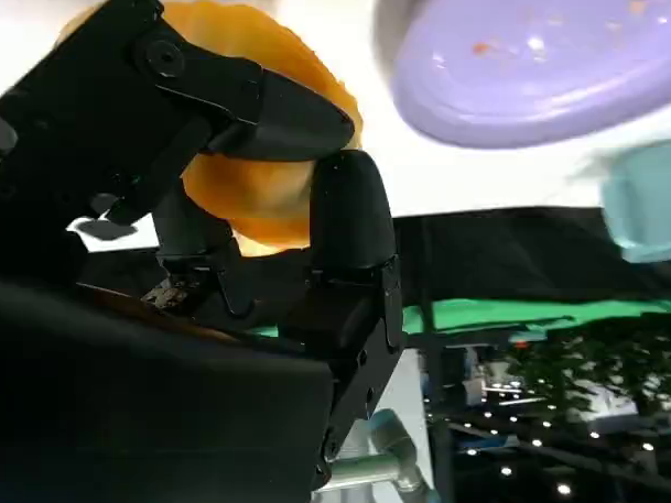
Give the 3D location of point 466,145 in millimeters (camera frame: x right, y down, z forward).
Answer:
(88, -72, 291)

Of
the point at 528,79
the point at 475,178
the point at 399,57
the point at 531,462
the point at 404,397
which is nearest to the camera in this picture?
the point at 399,57

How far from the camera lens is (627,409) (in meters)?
3.676

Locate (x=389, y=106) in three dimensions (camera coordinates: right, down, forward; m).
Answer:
(0.036, -0.096, 0.286)

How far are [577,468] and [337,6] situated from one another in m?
5.052

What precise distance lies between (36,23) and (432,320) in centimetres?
68.7

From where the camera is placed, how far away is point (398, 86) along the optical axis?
0.222 meters

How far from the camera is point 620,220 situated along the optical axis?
0.379 metres

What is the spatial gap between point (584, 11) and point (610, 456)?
492.3cm

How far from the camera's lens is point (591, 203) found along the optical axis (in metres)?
0.546

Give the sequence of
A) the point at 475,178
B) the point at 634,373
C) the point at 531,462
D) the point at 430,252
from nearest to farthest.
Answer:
the point at 475,178
the point at 430,252
the point at 634,373
the point at 531,462

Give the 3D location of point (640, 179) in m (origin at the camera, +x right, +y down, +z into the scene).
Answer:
(0.274, -0.064, 0.381)

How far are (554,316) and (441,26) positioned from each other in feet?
2.901

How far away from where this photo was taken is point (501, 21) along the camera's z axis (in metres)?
0.210

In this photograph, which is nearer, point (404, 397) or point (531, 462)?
point (404, 397)

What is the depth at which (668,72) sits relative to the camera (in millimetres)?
249

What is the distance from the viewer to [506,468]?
175.95 inches

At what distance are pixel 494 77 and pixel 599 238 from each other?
750 millimetres

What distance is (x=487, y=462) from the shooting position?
4595 millimetres

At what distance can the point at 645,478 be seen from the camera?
3.740 meters

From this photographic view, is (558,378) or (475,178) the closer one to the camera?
(475,178)

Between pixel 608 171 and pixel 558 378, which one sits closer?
pixel 608 171

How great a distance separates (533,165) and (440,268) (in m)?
0.371
